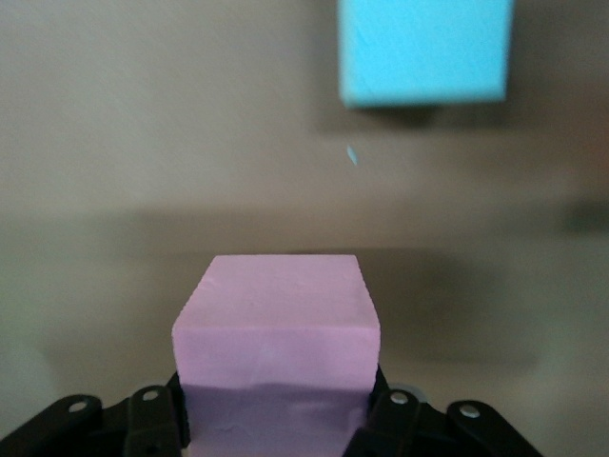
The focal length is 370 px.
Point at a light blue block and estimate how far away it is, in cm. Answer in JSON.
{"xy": [409, 51], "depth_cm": 13.8}
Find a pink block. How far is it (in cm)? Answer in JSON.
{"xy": [276, 332], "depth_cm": 11.0}
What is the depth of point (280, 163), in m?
0.209
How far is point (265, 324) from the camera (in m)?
0.110
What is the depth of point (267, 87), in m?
0.196
